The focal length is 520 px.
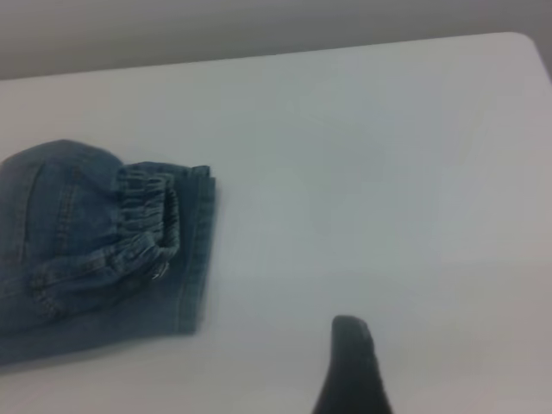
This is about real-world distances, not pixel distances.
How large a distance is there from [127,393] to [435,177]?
0.36 m

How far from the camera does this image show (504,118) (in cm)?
58.9

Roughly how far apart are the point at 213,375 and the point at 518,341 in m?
0.25

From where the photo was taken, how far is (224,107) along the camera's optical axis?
2.212 ft

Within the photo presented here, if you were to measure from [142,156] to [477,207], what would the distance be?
38.1 cm

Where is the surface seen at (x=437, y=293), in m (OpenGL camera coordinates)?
(0.147, -0.073, -0.467)

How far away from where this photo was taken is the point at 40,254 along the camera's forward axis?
531mm

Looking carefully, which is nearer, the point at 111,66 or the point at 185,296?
the point at 185,296

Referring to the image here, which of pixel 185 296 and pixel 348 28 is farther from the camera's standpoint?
pixel 348 28

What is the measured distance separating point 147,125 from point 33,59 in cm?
26.3

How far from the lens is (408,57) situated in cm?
68.1

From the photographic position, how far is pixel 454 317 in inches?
17.74

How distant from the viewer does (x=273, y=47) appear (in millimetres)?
766

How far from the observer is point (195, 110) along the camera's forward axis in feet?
2.22

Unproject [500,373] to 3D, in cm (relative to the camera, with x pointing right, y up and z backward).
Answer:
(18.0, -12.7, -41.7)

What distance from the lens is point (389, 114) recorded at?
0.62m

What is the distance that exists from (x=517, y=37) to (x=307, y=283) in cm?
44.7

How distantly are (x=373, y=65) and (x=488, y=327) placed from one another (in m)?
0.38

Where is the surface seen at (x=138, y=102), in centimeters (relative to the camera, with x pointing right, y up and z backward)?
(-17.8, 14.7, -70.7)

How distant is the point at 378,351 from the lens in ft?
1.45
